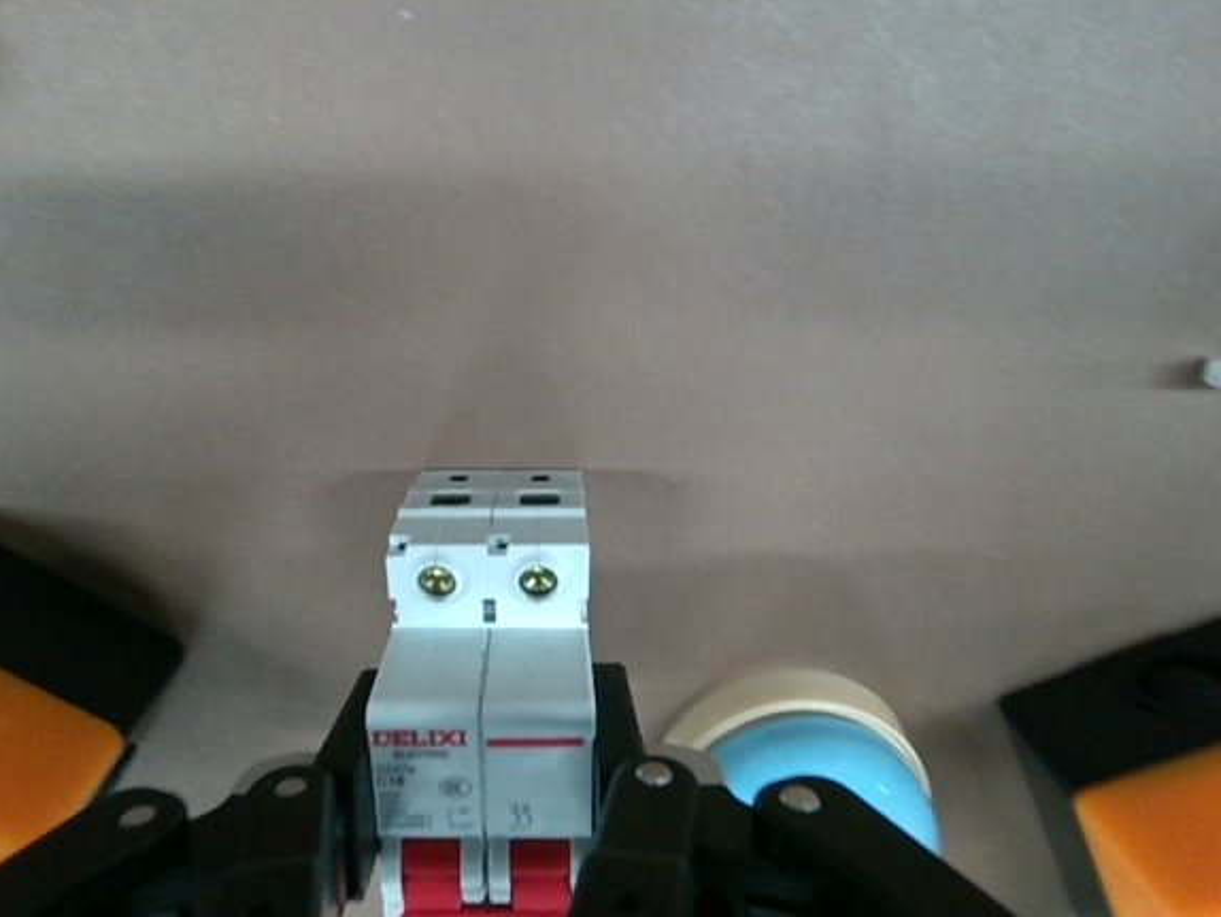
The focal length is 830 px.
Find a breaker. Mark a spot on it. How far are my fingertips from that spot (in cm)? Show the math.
Where the fingertips would meet: at (491, 709), depth ≈ 16.4 cm
Breaker: at (481, 715), depth ≈ 12.7 cm
Forward = object depth − fingertip depth = 12.7 − 16.4 = -3.7 cm
Right of the fingertips ≈ 0.1 cm
Down from the fingertips ≈ -1.2 cm
Total distance = √(forward² + right² + down²) = √((-3.7)² + 0.1² + (-1.2)²) = 3.9 cm
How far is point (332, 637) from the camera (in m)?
0.197
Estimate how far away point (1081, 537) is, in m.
0.187
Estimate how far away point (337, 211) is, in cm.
16.8
